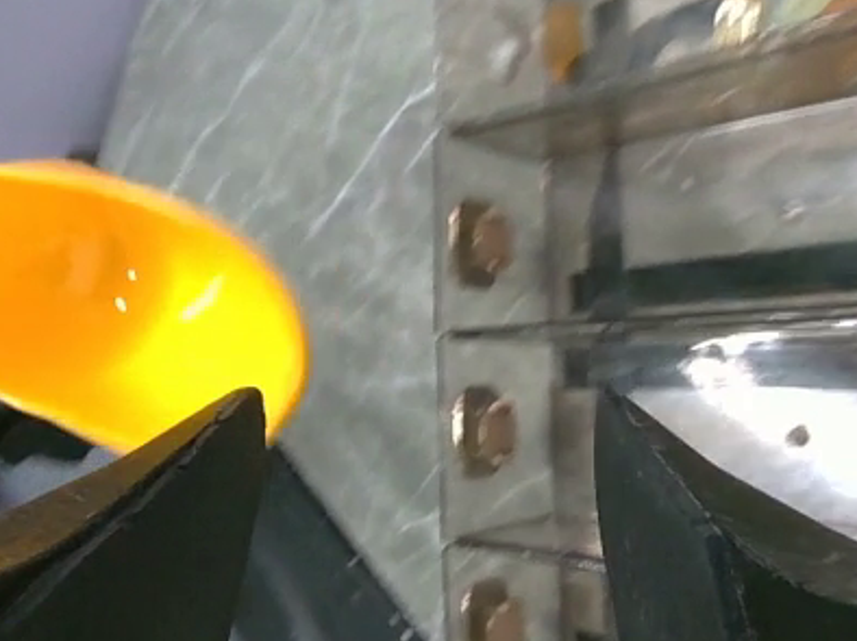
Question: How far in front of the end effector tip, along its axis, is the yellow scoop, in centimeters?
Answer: Estimated 5.6 centimetres.

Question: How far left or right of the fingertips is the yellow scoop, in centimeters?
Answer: Probably 9.0 centimetres left.

